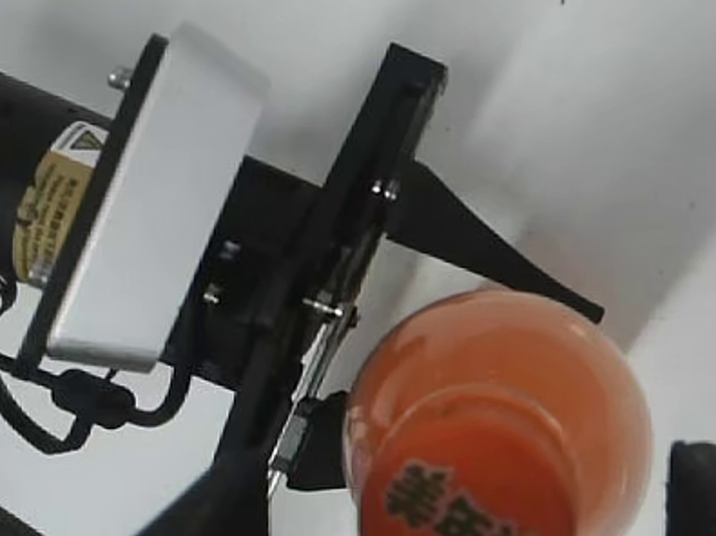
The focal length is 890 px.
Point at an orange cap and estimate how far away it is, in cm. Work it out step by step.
Location: (468, 495)
Endpoints: (362, 507), (576, 520)
Size in pixels = √((576 - 362)² + (520 - 507)²) = 214 px
Real size ≈ 2.7 cm
Distance = focal length · real size / size in pixels = 890 · 2.7 / 214 = 11.2 cm
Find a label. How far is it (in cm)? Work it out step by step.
Location: (49, 205)
Endpoints: (20, 278), (82, 122)
Size in pixels = √((82 - 20)² + (278 - 122)²) = 168 px
Real size ≈ 4.7 cm
Distance = focal length · real size / size in pixels = 890 · 4.7 / 168 = 24.9 cm
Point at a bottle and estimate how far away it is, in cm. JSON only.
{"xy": [497, 435], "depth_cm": 11.0}
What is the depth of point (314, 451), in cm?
25.4
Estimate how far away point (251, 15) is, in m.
0.359
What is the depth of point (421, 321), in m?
0.173
